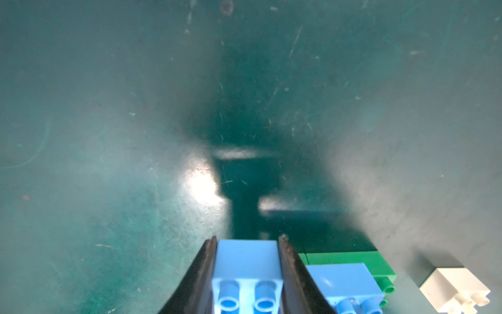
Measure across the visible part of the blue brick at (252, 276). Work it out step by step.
Real span ≈ 3.0 cm
Edge pixels: (212, 276), (281, 276)
Span in pixels = 281 - 212 = 69 px
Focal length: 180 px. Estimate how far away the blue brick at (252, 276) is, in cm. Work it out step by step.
Depth = focal length · real span / span in pixels = 180 · 3.0 / 69 = 7.8 cm
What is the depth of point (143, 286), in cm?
14.8
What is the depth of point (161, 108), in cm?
8.8
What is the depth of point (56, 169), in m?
0.098
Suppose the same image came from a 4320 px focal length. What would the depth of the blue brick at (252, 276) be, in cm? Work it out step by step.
Depth = focal length · real span / span in pixels = 4320 · 3.0 / 69 = 187.8 cm
